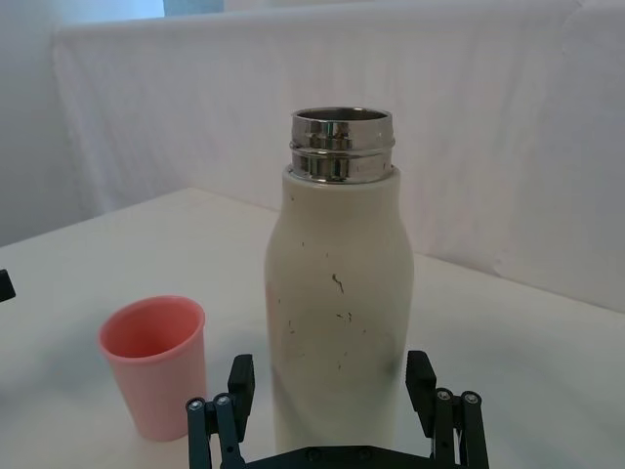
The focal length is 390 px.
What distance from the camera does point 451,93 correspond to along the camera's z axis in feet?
1.358

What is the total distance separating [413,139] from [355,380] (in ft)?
1.189

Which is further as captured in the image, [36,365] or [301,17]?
[301,17]

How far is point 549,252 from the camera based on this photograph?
1.378 feet

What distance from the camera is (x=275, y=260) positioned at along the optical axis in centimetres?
15.4

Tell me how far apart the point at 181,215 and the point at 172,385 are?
448mm

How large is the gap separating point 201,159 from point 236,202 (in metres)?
0.102

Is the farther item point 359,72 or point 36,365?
point 359,72

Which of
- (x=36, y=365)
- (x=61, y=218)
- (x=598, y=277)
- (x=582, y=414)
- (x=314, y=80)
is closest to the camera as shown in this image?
(x=582, y=414)

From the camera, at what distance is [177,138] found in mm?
711

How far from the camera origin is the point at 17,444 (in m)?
0.269

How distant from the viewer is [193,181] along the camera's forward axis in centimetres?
74.0

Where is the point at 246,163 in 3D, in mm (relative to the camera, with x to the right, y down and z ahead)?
(-115, -128, 639)

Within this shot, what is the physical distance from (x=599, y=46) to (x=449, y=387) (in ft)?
1.045

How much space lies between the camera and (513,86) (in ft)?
1.239

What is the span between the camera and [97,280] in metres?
0.465

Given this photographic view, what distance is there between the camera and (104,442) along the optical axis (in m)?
0.269

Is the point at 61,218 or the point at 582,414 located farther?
the point at 61,218

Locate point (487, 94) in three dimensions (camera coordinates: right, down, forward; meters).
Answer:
(0.178, -0.151, 0.394)

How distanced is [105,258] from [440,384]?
446 millimetres

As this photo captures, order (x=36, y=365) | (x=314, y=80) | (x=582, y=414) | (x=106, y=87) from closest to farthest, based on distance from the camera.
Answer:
(x=582, y=414), (x=36, y=365), (x=314, y=80), (x=106, y=87)

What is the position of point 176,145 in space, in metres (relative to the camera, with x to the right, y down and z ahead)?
(-0.262, -0.180, 0.721)

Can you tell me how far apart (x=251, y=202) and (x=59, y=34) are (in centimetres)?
56.8
